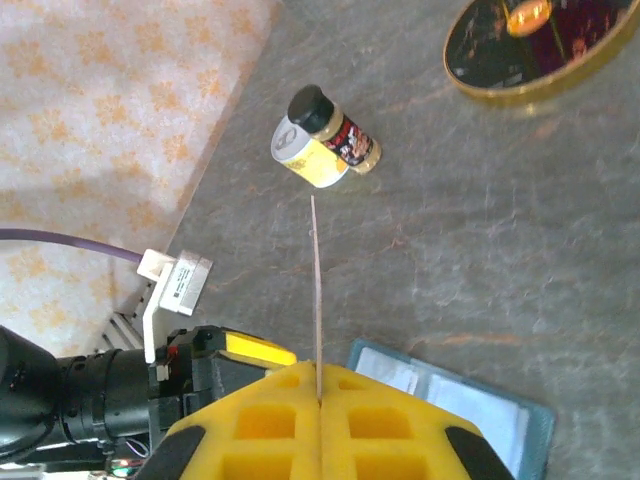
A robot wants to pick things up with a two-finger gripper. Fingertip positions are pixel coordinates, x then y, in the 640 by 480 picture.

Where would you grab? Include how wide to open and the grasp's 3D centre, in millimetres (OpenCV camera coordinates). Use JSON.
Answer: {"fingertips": [[302, 146], [344, 95]], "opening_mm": 62, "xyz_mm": [-1, -112, 379]}

